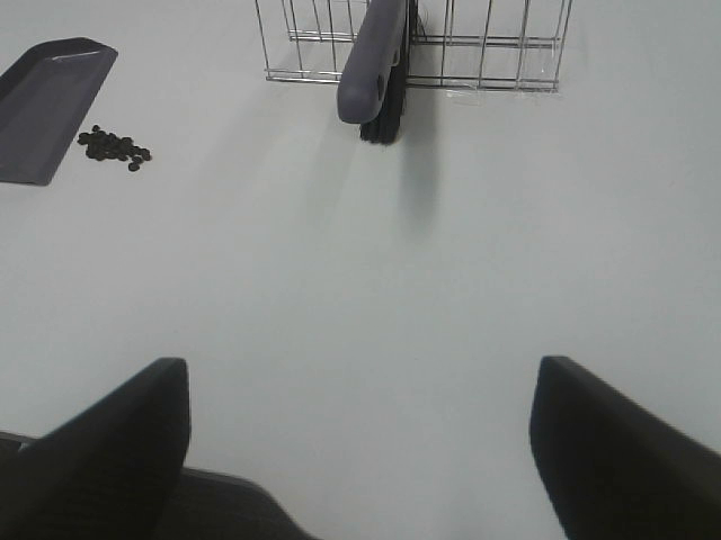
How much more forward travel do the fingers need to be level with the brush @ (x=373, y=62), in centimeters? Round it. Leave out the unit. 28
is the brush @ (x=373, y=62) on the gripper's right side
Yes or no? yes
